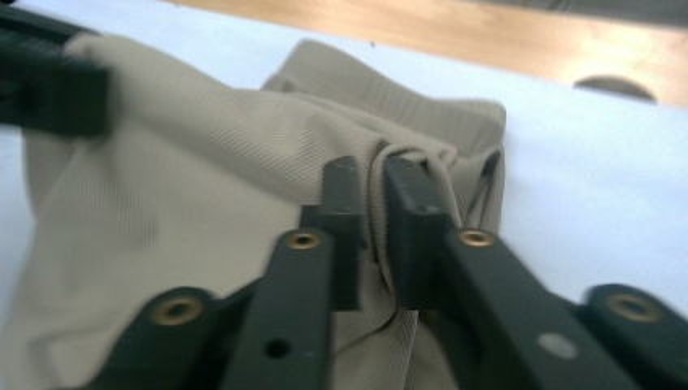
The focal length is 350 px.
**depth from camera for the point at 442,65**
22.9 centimeters.

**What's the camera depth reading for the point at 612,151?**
17.7 centimeters.

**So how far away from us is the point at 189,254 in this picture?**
12.4 centimeters.

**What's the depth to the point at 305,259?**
6.6 centimeters.

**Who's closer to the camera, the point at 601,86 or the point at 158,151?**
The point at 158,151.

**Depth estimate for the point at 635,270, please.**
14.5 centimeters.

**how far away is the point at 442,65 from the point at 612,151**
10.8 centimeters.

